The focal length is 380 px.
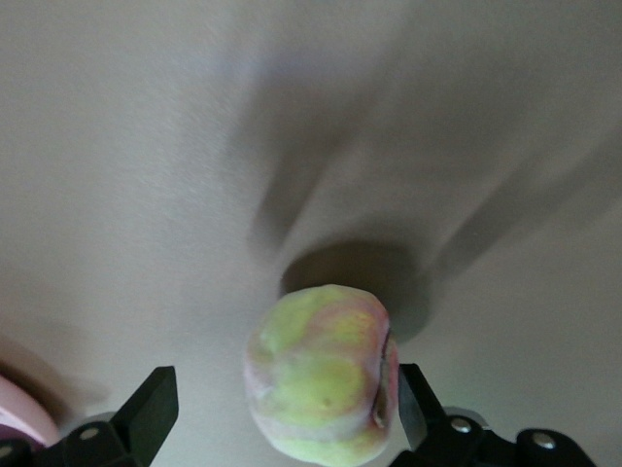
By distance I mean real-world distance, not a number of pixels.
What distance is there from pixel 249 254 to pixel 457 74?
110 millimetres

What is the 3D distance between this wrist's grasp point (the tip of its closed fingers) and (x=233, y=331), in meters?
0.052

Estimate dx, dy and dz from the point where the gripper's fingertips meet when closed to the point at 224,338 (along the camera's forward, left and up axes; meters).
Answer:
(0.044, 0.039, 0.003)

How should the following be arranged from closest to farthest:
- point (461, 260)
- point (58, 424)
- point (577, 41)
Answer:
point (577, 41), point (461, 260), point (58, 424)

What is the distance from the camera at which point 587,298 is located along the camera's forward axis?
0.558 feet

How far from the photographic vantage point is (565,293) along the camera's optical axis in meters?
0.170

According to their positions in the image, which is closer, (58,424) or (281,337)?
(281,337)

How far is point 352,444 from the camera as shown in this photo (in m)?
0.130

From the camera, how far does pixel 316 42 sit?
0.398 feet

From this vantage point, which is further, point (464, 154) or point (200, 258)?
point (200, 258)

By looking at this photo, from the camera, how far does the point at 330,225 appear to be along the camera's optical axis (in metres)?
0.159

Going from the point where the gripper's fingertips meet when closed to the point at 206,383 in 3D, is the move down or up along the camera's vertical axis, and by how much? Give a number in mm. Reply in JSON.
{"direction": "down", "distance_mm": 34}

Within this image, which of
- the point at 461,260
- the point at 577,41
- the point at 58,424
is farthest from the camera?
the point at 58,424

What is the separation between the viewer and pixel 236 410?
0.819 feet

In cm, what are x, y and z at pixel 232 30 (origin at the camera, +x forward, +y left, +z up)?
(12.2, 2.6, 6.7)

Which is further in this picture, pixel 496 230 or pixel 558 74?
pixel 496 230

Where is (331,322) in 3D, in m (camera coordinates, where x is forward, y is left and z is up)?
(0.138, -0.007, -0.032)

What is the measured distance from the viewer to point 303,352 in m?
0.132

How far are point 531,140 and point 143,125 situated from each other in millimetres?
142

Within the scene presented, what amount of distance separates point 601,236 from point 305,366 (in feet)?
0.424

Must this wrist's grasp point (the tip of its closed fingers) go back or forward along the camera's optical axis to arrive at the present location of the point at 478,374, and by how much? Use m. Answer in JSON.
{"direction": "forward", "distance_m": 0.044}

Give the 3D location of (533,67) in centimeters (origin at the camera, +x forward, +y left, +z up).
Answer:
(11.9, -7.0, 5.4)

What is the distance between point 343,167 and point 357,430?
0.310 feet

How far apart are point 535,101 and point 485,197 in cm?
3.7

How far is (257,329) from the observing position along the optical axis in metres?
0.153

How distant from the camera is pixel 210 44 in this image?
12.4 cm
